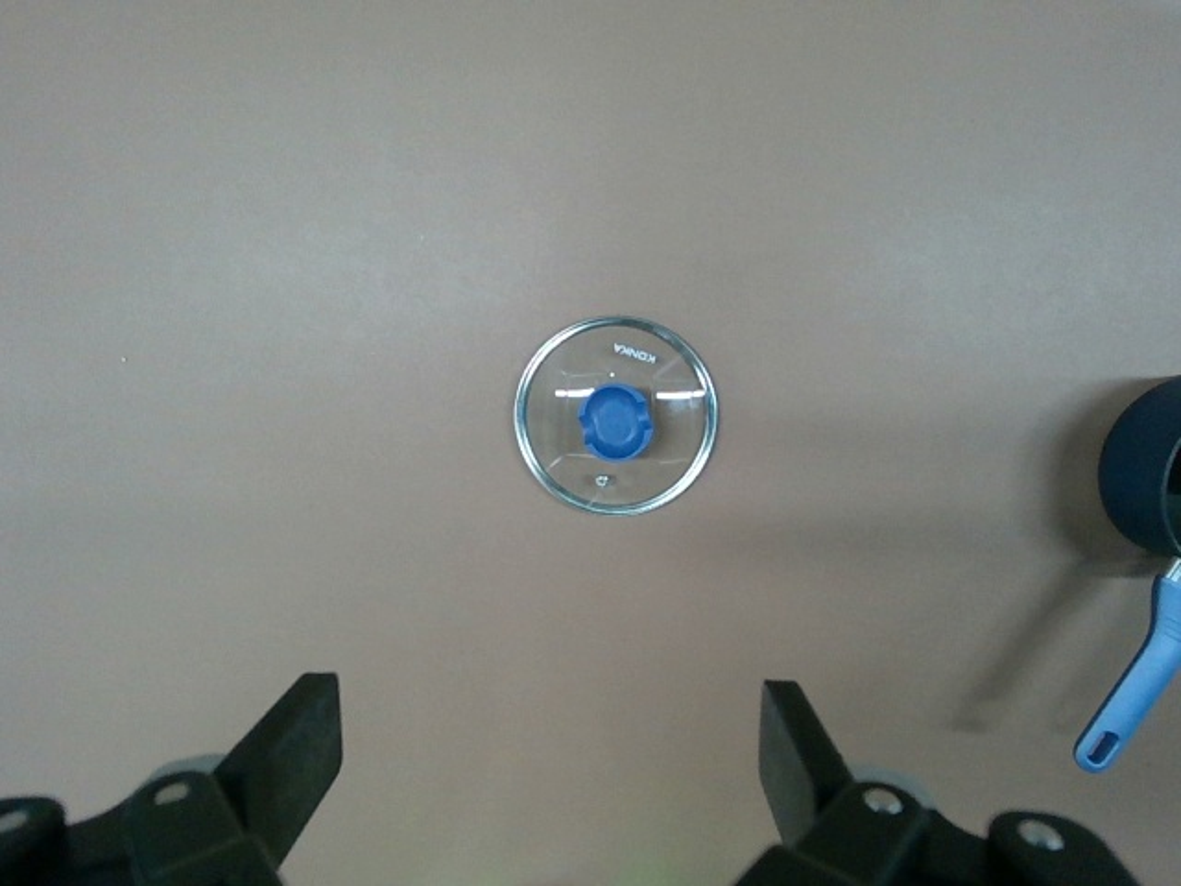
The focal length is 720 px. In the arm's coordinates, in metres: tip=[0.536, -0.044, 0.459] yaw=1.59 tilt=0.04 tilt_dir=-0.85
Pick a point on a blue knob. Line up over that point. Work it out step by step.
Blue knob: pixel (613, 416)
Going straight down, the gripper lands at: (601, 461)
Error right in the image ≈ 0.012 m
Error up in the image ≈ 0.043 m
Image right, in the arm's axes = (cos(yaw), sin(yaw)) = (cos(1.59), sin(1.59)) = (-0.019, 1.000)
Image up, in the arm's axes = (-sin(yaw), cos(yaw)) = (-1.000, -0.019)
Move = error right × image right + error up × image up = 0.012 × (-0.019, 1.000) + 0.043 × (-1.000, -0.019) = (-0.043, 0.011) m
Target = tip + move = (0.536, -0.044) + (-0.043, 0.011) = (0.493, -0.033) m
Distance to move = √((-0.043)² + 0.011²) = 0.044 m
Lined up already (within 0.02 m)? 0.044 ≥ 0.02, so no
